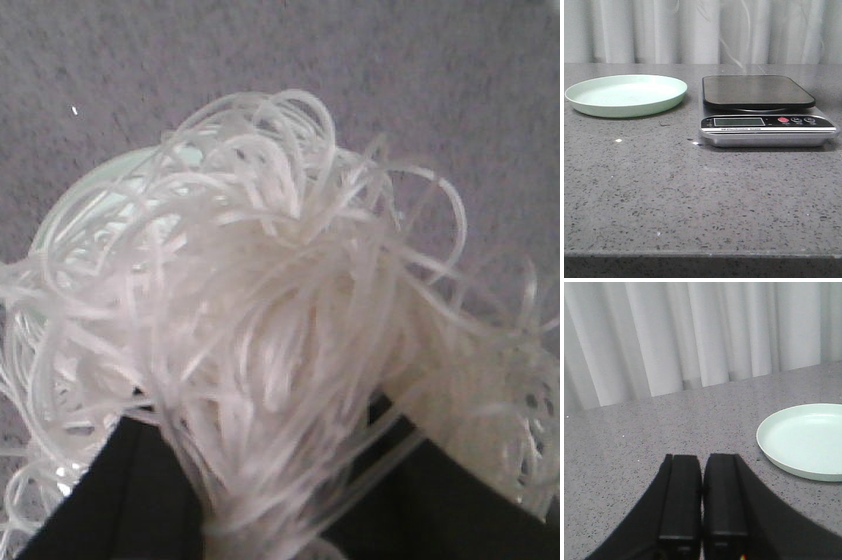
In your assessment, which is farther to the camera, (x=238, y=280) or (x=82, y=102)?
(x=82, y=102)

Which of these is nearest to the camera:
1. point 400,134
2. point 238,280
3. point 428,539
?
point 428,539

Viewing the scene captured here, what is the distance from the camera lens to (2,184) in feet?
1.451

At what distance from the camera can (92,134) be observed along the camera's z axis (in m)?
0.453

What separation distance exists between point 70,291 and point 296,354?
0.156 feet

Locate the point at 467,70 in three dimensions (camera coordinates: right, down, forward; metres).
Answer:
(0.138, -0.155, 0.435)

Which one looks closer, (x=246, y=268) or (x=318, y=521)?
(x=318, y=521)

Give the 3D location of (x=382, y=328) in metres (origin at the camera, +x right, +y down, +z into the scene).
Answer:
(0.018, 0.009, 0.105)

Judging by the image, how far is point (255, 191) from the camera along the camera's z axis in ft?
0.424

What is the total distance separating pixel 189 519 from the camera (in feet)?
0.250

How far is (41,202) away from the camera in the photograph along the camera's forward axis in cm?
43.3

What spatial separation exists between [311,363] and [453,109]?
37.4 cm

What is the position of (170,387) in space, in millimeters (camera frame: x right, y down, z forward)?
(-18, 18, 96)

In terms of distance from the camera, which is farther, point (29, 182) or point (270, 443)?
point (29, 182)

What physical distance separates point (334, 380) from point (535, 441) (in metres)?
0.284

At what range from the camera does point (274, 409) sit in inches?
3.67

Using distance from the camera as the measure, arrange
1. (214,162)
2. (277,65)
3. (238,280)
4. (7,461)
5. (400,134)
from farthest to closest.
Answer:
(277,65) → (400,134) → (7,461) → (214,162) → (238,280)

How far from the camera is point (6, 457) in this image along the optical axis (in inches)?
14.05

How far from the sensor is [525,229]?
38.3 centimetres

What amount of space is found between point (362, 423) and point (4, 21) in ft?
1.836

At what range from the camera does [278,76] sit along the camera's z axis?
0.454m

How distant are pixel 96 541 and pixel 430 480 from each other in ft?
0.144

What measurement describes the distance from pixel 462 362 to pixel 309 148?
0.072 metres
